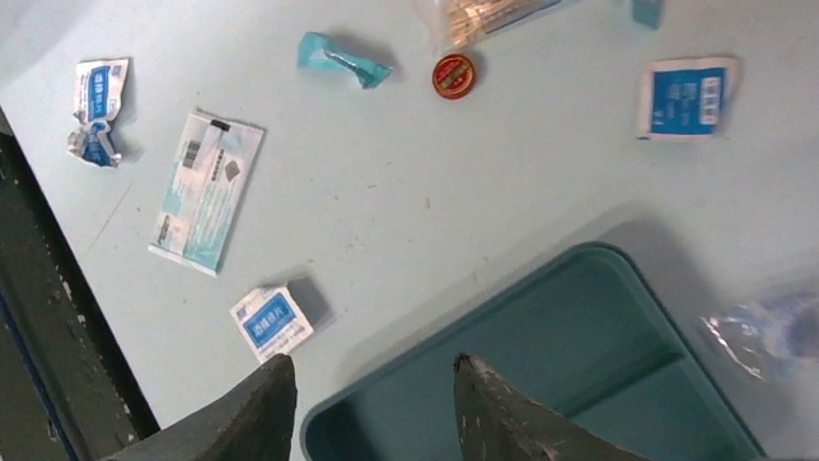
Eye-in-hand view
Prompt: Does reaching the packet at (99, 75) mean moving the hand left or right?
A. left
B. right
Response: A.

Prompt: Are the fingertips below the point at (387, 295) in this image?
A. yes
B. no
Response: A.

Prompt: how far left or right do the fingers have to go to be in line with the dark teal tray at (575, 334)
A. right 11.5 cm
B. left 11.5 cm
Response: A.

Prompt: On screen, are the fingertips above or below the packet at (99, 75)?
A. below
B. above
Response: A.

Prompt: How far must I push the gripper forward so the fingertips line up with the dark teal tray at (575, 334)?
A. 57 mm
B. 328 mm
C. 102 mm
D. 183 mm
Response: C.

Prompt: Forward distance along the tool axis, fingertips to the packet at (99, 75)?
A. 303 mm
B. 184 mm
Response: A.

